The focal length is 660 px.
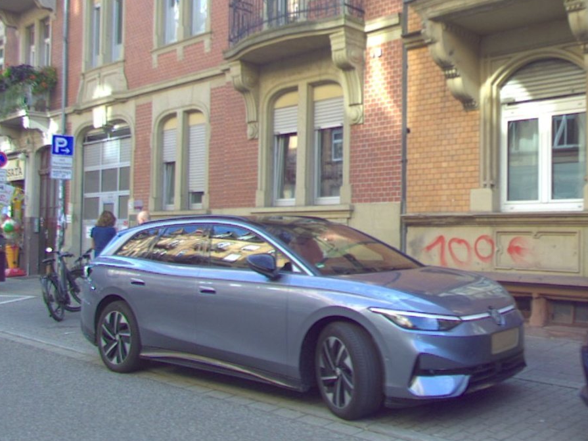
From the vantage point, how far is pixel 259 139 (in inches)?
482

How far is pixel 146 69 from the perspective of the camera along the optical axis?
15.6 metres

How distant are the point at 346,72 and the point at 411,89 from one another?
4.22 feet

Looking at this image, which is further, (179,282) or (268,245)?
(179,282)

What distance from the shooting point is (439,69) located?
30.1 ft

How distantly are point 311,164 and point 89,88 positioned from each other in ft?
28.9

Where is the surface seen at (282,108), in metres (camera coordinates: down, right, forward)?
(-1.98, -0.19, 12.07)

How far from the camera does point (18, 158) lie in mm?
20993

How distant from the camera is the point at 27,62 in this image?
70.2ft

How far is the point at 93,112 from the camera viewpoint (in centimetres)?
1746

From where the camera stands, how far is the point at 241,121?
1271 centimetres

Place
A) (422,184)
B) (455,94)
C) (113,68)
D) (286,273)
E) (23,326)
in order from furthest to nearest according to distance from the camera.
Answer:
(113,68), (23,326), (422,184), (455,94), (286,273)

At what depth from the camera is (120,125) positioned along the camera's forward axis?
17.0 m

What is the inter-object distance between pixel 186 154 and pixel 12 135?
894 centimetres

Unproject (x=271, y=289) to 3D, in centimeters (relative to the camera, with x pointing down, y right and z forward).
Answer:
(54, -17, 536)

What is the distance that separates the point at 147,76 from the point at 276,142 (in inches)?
192

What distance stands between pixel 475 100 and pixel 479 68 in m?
0.43

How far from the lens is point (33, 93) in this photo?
67.2 ft

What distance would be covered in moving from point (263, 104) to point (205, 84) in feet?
7.06

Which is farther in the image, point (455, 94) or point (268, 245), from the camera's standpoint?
point (455, 94)

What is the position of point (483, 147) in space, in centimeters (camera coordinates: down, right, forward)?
(-97, 257, 861)

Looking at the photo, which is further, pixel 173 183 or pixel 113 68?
pixel 113 68

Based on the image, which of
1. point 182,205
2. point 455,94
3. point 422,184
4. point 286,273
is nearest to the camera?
point 286,273
